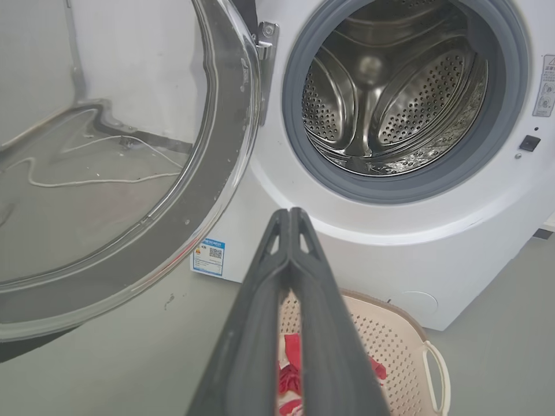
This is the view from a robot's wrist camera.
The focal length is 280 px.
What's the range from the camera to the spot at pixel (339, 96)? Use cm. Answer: ~75.6 cm
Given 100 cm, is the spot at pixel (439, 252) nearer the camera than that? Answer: Yep
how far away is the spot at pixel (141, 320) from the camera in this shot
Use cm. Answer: ~59.8 cm
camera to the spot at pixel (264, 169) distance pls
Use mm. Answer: ~498 mm
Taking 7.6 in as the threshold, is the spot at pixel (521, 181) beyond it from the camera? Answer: Yep
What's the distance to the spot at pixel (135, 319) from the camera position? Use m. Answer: ~0.598 m
